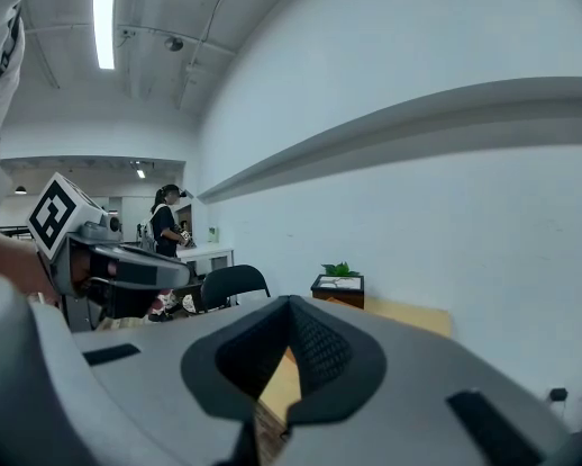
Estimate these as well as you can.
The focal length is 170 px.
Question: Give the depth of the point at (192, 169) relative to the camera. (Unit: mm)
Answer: 2855 millimeters.

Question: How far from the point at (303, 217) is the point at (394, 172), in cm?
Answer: 58.4 centimeters.

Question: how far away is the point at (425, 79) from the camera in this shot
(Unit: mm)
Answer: 336 millimeters.

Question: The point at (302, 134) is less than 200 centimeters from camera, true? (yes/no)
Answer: Yes.

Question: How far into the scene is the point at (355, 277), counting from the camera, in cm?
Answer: 75.1 centimeters.

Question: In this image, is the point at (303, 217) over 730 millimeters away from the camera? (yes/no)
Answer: Yes.

